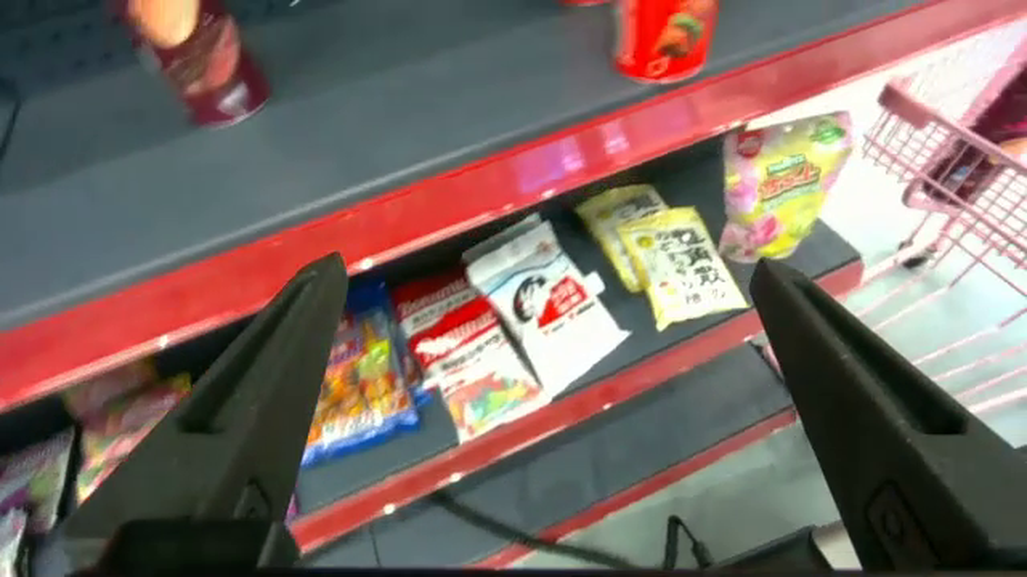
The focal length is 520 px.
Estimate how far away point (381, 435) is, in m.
0.64
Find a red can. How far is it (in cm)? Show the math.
Pixel: (665, 26)
Edge pixels: (618, 41), (710, 41)
Apparent size = 710 − 618 = 92 px
Physical size ≈ 6.0 cm
Distance from the camera = focal length × physical size / apparent size = 520 × 6.0 / 92 = 33.9 cm
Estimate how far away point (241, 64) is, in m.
0.37
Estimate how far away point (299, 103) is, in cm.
39.4
